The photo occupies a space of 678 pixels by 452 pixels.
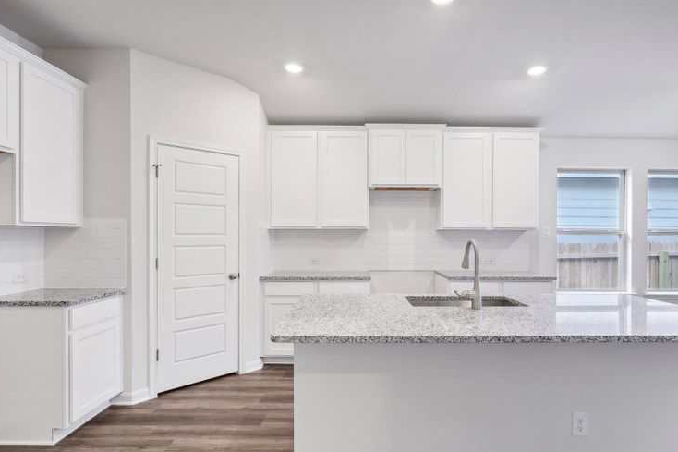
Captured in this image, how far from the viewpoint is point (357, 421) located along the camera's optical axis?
6.18 ft

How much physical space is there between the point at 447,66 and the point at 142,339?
3178 mm

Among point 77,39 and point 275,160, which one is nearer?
point 77,39

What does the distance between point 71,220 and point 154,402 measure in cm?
147

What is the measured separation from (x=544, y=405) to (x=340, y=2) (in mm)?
2440

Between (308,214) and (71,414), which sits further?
(308,214)

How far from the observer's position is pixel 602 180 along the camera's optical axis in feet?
15.1

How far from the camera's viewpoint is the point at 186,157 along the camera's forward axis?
3.36 metres

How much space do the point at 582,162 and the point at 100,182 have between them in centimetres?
479

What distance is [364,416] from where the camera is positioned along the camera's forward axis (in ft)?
6.18

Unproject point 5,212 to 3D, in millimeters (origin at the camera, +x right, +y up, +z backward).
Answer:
(-2017, 82, -2562)

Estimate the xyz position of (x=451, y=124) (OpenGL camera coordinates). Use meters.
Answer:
(1.23, 1.10, -4.37)

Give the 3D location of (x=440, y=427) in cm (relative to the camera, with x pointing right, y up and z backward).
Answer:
(48, -95, -188)

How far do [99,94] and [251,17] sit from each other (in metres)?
1.37

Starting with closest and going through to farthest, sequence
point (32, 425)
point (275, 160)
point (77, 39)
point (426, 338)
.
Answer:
point (426, 338)
point (32, 425)
point (77, 39)
point (275, 160)

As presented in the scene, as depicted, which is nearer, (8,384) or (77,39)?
(8,384)

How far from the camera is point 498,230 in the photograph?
4.39 meters

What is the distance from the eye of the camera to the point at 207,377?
3.46 metres

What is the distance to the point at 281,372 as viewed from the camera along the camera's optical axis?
371 centimetres

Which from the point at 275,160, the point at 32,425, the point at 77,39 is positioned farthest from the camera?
the point at 275,160

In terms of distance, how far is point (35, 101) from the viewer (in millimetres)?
2675

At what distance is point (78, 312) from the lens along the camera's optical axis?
2639 millimetres

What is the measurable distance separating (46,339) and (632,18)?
4.08 metres
